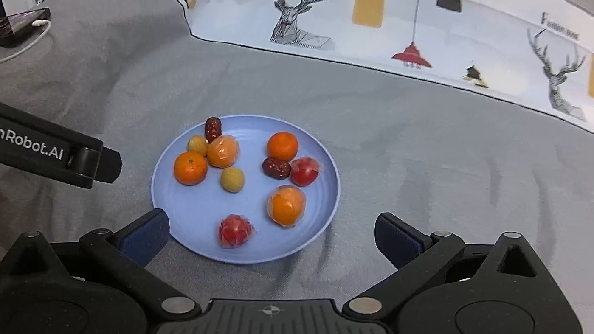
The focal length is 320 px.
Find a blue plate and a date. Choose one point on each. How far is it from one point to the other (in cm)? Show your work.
Blue plate: pixel (195, 209), depth ≈ 32.1 cm
Date: pixel (278, 169), depth ≈ 34.8 cm
Difference in the image plane ≈ 9.6 cm
Depth difference = 34.8 - 32.1 = 2.7 cm
Distance = √(difference in the image plane² + depth difference²) = √(9.6² + 2.7²) = 10.0 cm
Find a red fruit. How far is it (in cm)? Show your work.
Position in the image: (304, 169)
Opposite edges: (305, 157), (305, 186)
Size in pixels = 186 - 157 = 29 px
Real size ≈ 3.1 cm
Distance = focal length × real size / size in pixels = 320 × 3.1 / 29 = 34.2 cm
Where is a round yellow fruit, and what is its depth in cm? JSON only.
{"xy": [231, 177], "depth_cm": 33.5}
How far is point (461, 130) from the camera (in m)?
0.42
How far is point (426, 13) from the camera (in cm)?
55.6
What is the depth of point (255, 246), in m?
0.29
